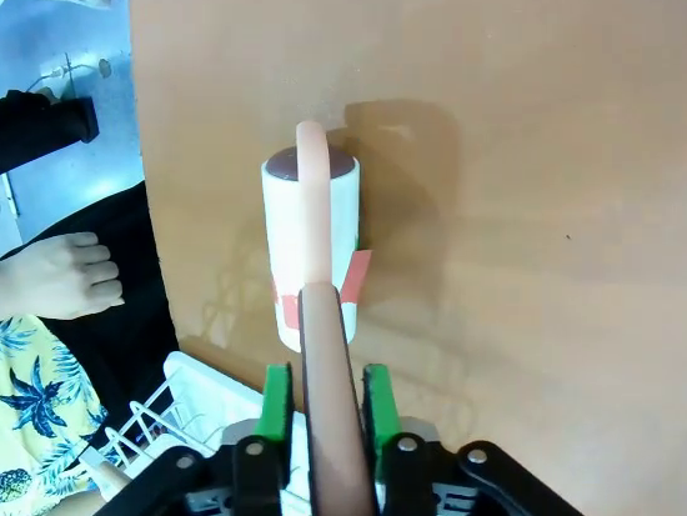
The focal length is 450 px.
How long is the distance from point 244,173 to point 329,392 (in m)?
0.163

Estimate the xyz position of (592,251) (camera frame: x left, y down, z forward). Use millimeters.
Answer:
(-111, -3, 182)

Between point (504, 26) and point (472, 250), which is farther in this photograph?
point (472, 250)

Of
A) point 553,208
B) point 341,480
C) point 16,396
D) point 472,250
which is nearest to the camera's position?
point 341,480

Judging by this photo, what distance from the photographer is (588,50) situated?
5.56 inches

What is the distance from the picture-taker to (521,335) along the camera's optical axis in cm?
22.4

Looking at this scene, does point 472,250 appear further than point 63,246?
No

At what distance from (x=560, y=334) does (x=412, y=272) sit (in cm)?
8.5

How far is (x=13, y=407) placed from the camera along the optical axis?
1.301ft

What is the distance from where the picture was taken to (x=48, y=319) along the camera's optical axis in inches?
17.74

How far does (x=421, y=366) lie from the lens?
273 mm

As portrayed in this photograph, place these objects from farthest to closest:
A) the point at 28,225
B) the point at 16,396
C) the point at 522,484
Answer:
1. the point at 28,225
2. the point at 16,396
3. the point at 522,484

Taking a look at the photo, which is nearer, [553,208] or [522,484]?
[522,484]

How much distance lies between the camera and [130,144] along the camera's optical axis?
5.081ft

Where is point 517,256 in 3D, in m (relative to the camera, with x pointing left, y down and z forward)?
(-0.082, -0.001, 0.203)

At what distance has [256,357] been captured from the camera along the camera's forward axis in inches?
14.17

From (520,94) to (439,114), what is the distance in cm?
3.7

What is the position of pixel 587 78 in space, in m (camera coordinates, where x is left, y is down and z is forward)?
(-0.093, -0.070, 0.147)

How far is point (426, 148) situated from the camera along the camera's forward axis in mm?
198

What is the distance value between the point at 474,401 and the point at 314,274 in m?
0.147

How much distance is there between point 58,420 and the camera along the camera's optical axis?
44.1cm

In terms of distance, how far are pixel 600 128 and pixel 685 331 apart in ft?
0.359

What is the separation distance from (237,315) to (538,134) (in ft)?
0.833
